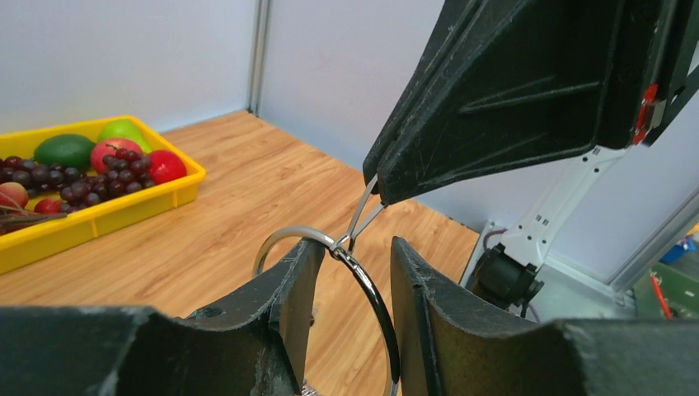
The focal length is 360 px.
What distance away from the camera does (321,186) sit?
788 mm

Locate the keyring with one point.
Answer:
(288, 233)

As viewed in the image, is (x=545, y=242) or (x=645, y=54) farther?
(x=545, y=242)

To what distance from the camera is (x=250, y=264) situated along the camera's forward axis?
1.845ft

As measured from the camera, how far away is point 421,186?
11.8 cm

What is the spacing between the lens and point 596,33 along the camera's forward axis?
0.109 meters

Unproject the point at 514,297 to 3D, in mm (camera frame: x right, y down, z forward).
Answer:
(223, 135, 498)

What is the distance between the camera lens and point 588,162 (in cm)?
41.8

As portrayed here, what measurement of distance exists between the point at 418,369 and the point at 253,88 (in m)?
1.036

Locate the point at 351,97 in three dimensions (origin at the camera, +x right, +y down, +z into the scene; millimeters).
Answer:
(-11, -261, 896)

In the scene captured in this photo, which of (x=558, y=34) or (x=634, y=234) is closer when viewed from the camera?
(x=558, y=34)

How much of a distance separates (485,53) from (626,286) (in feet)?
2.854

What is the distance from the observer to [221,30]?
835 mm

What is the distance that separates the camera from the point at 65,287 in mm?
451

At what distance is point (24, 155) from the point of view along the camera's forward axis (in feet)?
1.899

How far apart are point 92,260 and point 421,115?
21.84 inches

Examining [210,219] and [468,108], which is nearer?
[468,108]
